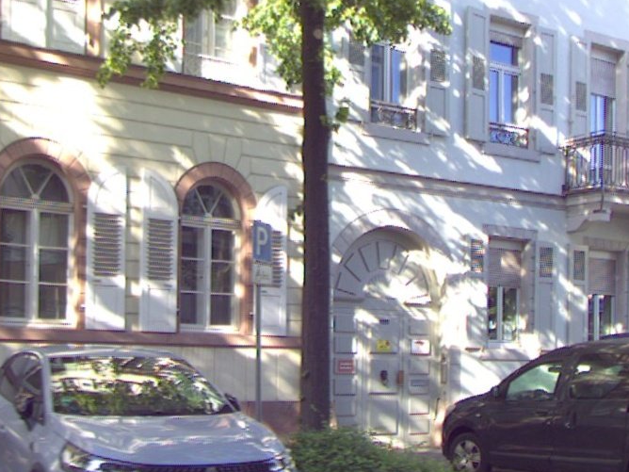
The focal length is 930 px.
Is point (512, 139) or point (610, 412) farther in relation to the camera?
point (512, 139)

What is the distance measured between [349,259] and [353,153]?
163cm

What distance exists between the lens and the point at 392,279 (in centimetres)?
1581

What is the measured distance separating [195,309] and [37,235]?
2533 mm

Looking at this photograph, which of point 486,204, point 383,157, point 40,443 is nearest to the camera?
point 40,443

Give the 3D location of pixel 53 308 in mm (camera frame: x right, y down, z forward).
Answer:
(-3665, 967, 12671)

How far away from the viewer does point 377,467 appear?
7468mm

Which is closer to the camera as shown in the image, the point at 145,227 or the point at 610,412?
the point at 610,412

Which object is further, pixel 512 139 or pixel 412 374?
pixel 512 139

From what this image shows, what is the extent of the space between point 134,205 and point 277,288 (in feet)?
8.50

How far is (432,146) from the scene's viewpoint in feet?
53.2

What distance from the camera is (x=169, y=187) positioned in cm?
1313

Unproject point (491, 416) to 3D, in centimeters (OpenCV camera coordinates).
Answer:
(219, 219, 1175)

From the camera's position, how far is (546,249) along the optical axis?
17.6m

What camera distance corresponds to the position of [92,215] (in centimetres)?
1242

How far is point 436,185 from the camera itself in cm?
1619

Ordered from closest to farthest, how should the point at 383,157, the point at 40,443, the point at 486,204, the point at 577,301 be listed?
1. the point at 40,443
2. the point at 383,157
3. the point at 486,204
4. the point at 577,301

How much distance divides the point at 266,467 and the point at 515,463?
785 centimetres

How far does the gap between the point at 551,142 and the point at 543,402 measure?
798 cm

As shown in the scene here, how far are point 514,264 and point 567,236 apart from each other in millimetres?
1269

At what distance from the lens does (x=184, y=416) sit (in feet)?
20.0

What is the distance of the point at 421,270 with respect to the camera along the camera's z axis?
1622 centimetres

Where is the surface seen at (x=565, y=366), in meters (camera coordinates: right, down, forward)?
(2.91, 1.48, 11.10)
